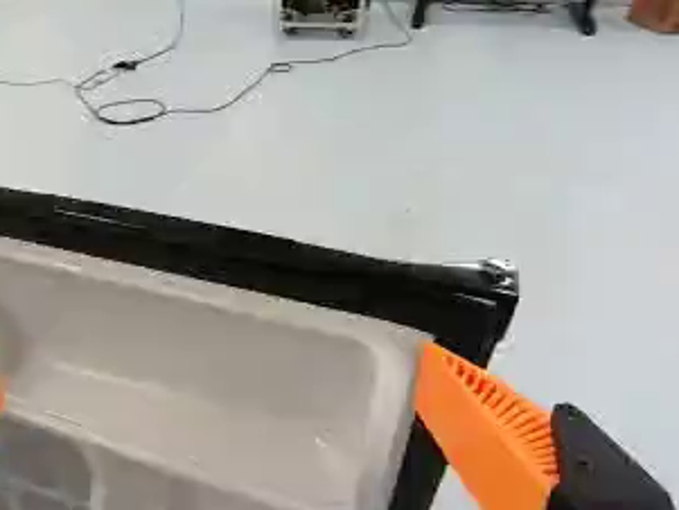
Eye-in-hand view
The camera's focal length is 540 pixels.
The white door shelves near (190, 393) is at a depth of 0.418 m.
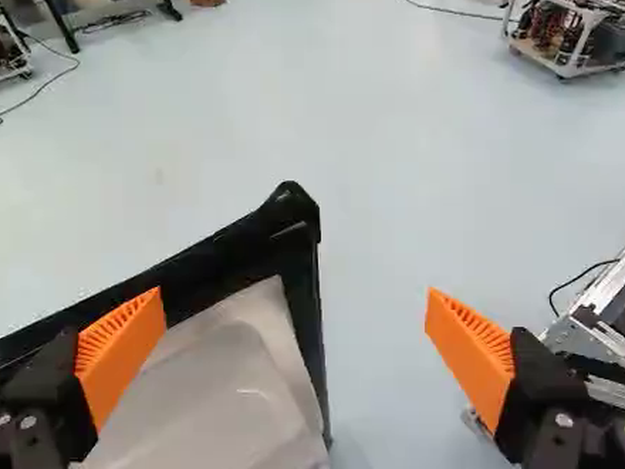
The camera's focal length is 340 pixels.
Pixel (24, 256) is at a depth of 1.280 m.
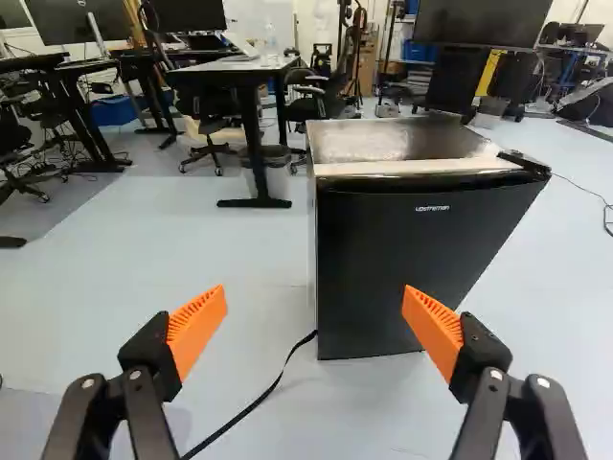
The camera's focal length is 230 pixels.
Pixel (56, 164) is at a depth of 2.206 m.
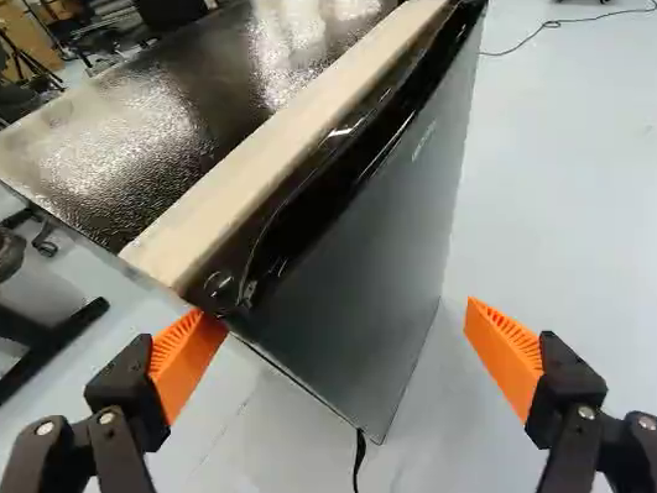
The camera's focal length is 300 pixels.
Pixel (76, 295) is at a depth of 1.177 m.
